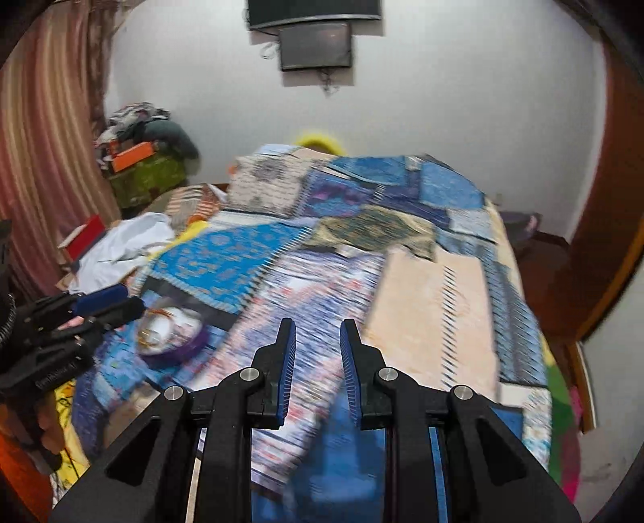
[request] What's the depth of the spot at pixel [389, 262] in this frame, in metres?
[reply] The depth is 0.327 metres.
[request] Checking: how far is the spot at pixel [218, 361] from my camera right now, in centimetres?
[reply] I'd say 26.4 centimetres.
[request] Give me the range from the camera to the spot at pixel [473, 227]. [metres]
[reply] The spot at pixel [473, 227] sits about 0.519 metres away.
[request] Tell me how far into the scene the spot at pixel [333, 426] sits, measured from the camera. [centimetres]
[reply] It's 16.8 centimetres away.
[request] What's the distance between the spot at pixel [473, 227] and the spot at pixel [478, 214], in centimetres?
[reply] roughly 7.7 centimetres
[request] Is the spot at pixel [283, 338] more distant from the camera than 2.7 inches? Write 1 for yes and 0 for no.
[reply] 1
